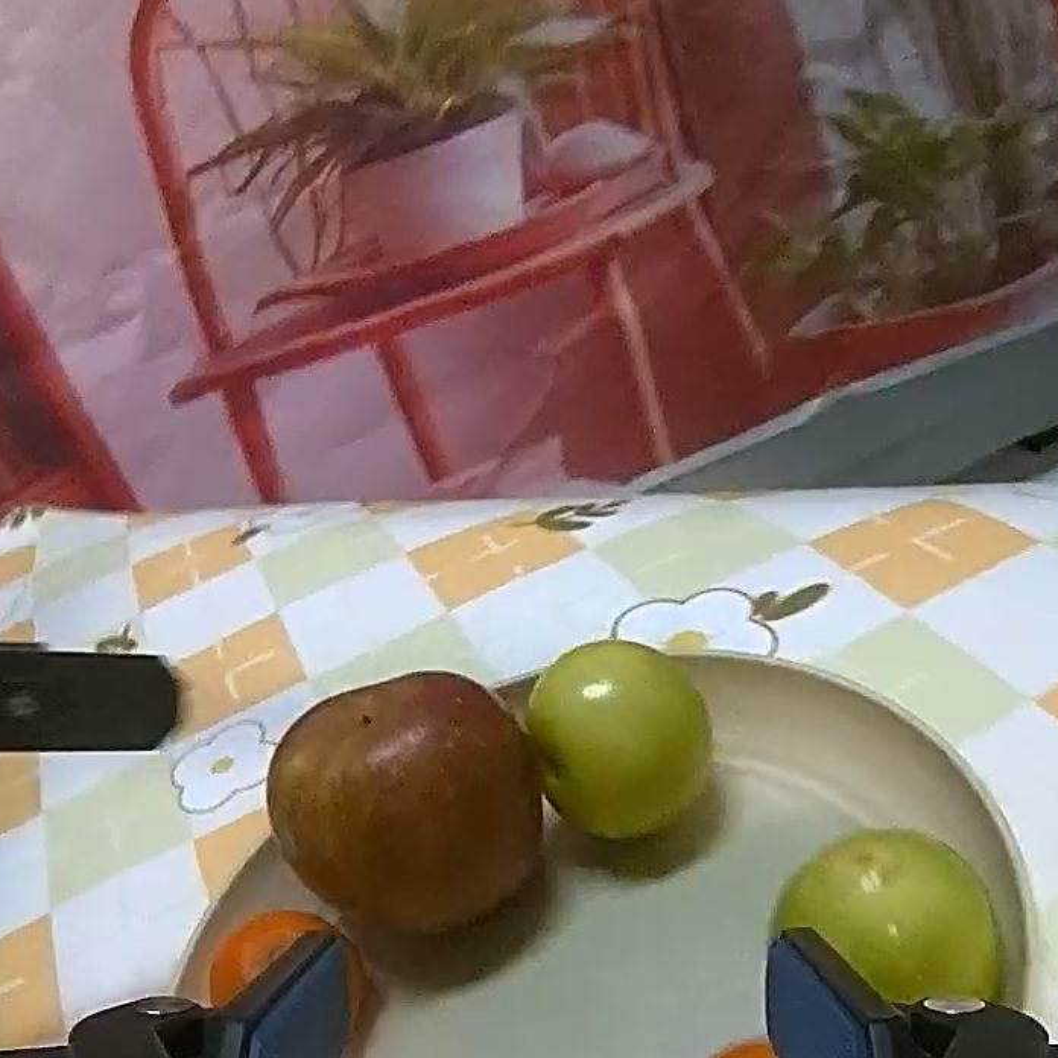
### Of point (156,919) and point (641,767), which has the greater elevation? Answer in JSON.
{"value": "point (641,767)"}

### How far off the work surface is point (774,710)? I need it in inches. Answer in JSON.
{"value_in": 0.8}

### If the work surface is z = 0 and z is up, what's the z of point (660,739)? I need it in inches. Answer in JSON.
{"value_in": 1.4}

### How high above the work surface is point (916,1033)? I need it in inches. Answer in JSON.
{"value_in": 4.5}

